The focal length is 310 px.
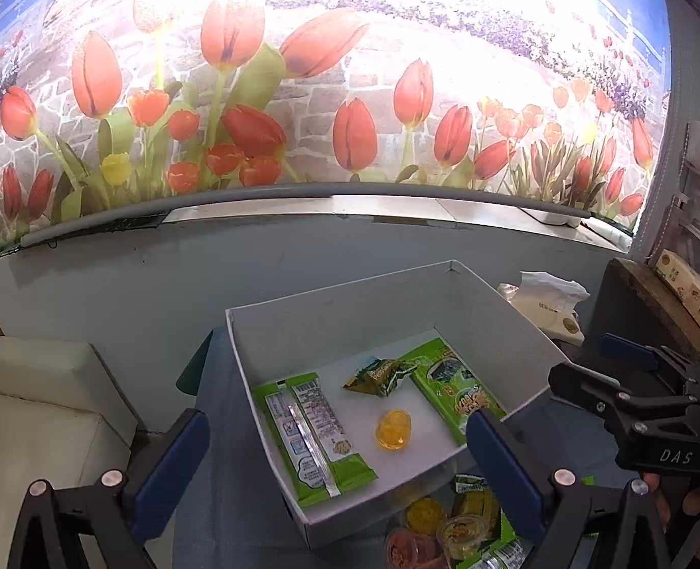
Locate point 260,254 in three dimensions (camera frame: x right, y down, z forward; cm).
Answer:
(-14.2, -4.9, 48.4)

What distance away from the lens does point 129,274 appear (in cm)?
45.9

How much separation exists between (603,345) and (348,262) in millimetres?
393

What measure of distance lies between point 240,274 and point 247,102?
277mm

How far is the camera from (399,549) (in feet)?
0.616

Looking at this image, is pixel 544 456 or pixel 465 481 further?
pixel 544 456

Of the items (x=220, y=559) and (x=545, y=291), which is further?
(x=545, y=291)

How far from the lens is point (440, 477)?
0.211m

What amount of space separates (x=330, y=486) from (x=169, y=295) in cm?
43.4

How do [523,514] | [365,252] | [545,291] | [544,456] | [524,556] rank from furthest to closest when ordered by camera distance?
[365,252] > [545,291] > [544,456] > [524,556] > [523,514]

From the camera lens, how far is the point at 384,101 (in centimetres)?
36.0

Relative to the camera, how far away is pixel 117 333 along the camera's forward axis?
0.522 m

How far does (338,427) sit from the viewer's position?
295 millimetres

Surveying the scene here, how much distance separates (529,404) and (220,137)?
447 mm

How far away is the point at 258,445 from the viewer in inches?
11.13

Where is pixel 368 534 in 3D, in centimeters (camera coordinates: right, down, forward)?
(1.9, 22.3, 21.4)

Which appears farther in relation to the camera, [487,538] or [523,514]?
[487,538]

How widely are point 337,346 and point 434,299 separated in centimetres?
14.7

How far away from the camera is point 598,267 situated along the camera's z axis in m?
0.578

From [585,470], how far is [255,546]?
0.390m

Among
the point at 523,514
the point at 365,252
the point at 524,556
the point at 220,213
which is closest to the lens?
the point at 523,514

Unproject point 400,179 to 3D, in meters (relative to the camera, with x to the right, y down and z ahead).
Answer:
(0.074, -0.154, 0.431)

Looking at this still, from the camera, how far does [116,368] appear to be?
57.7 cm
